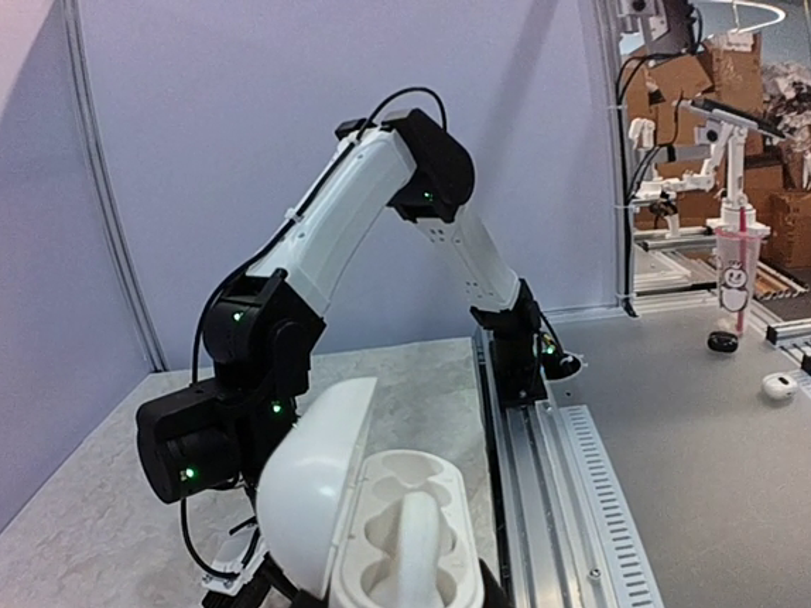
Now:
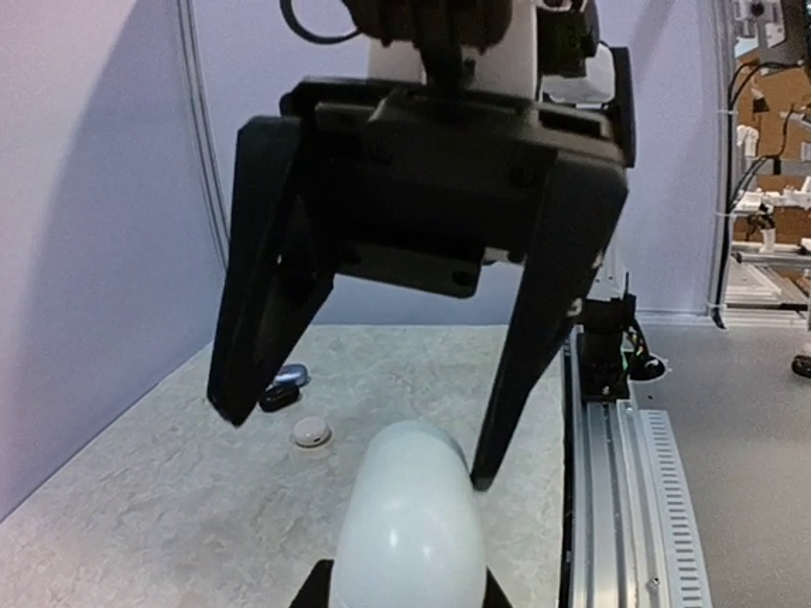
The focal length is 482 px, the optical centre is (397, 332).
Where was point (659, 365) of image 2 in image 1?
[573, 361]
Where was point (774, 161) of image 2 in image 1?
[668, 149]
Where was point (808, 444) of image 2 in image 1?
[734, 416]
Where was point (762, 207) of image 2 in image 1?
[663, 194]
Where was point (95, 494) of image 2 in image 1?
[33, 560]
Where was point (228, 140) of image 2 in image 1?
[126, 182]
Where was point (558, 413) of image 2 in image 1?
[478, 423]
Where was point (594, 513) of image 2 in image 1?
[524, 516]
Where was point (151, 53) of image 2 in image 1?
[46, 104]
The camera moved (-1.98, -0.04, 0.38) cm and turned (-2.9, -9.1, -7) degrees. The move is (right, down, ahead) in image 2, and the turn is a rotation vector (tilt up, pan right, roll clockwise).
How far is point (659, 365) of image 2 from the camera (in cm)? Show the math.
Match in image 1: (573, 361)
Lens distortion: too large to triangulate
Estimated depth ≈ 65.8 cm
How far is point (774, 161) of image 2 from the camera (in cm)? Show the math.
Match in image 1: (668, 149)
Lens distortion: too large to triangulate
Estimated depth ≈ 64.3 cm
